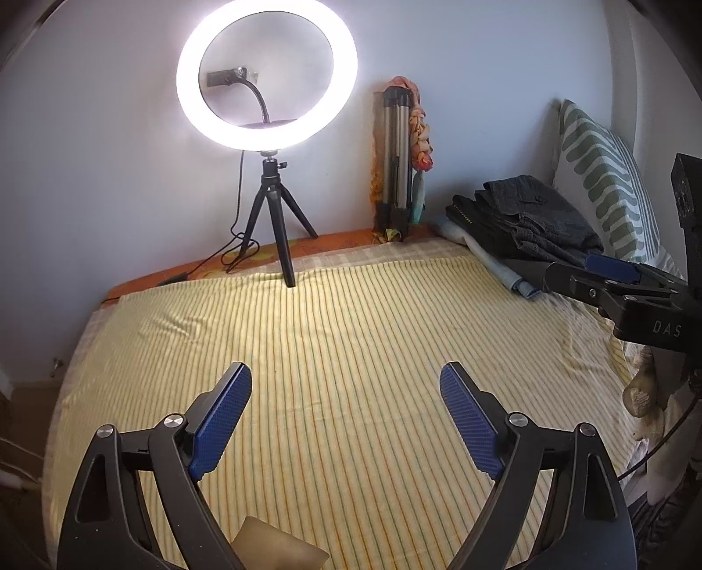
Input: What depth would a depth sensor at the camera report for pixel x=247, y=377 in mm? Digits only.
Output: 104
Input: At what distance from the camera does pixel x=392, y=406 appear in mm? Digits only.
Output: 244
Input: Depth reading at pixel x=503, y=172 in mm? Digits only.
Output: 531
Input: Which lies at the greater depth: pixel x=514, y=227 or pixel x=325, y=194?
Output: pixel x=325, y=194
